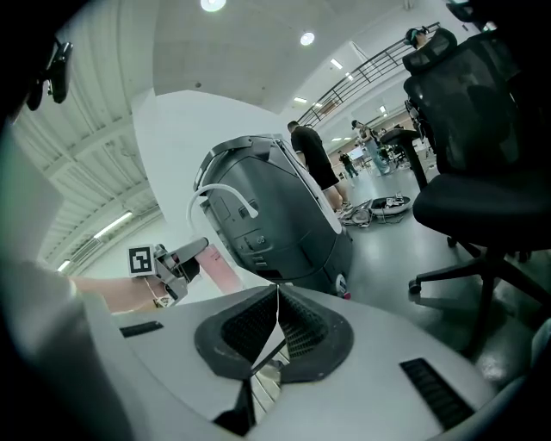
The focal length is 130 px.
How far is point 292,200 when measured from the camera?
0.629 meters

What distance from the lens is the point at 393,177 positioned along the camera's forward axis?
84.26 inches

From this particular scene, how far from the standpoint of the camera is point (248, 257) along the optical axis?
0.779 m

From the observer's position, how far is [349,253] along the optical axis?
867mm

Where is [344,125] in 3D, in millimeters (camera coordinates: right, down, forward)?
(2687, -3789, 4161)

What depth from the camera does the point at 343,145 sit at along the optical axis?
5.158 meters

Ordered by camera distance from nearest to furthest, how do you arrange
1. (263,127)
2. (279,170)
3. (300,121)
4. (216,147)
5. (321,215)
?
(216,147) < (279,170) < (321,215) < (263,127) < (300,121)

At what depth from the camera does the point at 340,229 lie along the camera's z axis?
2.955 feet

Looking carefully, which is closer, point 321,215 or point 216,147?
point 216,147

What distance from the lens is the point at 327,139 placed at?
5008mm

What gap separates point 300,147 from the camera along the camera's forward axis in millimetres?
1594

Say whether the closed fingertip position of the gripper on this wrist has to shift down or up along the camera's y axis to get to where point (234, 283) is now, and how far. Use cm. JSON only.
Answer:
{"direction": "down", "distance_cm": 11.9}

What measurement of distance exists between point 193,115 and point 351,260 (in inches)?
109.61

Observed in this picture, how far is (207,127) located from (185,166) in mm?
1352

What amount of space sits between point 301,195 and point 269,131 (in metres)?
2.441

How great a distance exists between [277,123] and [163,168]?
118.41 inches

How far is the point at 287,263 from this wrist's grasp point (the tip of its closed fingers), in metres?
0.540

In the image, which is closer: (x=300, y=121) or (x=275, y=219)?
(x=275, y=219)

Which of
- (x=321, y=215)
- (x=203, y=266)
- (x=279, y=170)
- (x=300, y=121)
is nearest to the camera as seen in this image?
(x=203, y=266)

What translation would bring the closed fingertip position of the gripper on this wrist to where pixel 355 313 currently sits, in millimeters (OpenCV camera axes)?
(52, 1, -47)

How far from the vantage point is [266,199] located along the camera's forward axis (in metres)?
0.572

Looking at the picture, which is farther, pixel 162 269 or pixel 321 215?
pixel 321 215

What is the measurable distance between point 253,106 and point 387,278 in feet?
12.502

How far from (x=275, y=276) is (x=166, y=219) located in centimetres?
77.1

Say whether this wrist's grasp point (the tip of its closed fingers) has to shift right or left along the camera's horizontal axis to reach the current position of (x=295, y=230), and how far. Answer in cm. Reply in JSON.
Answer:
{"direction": "right", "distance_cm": 9.2}

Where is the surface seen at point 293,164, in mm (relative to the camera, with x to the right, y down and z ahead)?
(94, -332, 741)

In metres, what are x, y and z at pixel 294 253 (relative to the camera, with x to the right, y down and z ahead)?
(0.077, 0.156, 0.591)
